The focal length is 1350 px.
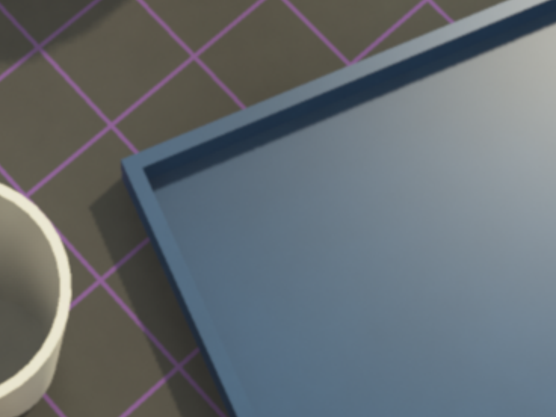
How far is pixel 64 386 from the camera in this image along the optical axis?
0.491 metres

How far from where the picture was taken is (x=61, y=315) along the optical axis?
38.3 cm

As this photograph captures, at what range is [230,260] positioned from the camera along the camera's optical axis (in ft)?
1.666

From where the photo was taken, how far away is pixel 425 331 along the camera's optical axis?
1.667ft

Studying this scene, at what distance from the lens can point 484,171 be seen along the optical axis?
1.732 feet

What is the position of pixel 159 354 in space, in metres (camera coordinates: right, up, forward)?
(-0.044, -0.054, 0.498)

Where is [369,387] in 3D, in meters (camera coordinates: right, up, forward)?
(0.033, -0.066, 0.500)

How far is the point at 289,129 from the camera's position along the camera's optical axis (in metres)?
0.525

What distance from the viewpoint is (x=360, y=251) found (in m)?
0.514

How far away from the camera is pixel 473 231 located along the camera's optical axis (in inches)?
20.50

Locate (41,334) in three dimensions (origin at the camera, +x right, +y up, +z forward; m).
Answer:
(-0.087, -0.047, 0.491)

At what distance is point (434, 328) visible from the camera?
1.669ft
